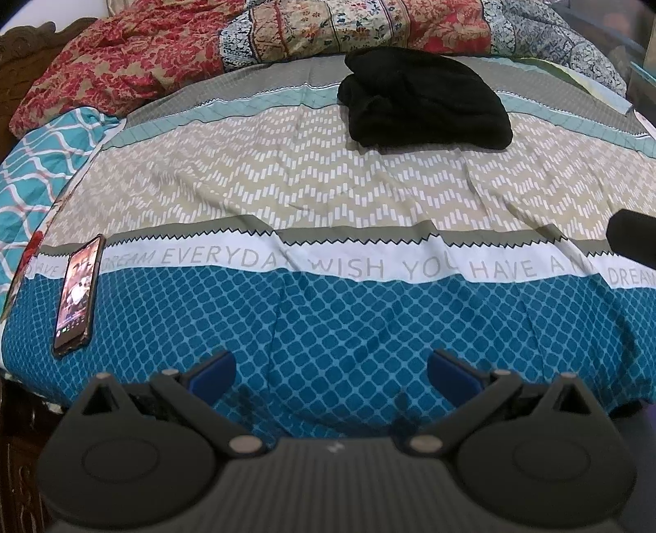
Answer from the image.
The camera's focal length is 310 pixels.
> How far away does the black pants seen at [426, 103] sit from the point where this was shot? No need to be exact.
roughly 29cm
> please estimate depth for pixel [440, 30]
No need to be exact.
roughly 49cm
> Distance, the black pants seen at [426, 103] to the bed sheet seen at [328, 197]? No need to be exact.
roughly 16cm
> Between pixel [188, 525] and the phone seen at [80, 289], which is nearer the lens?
pixel [188, 525]
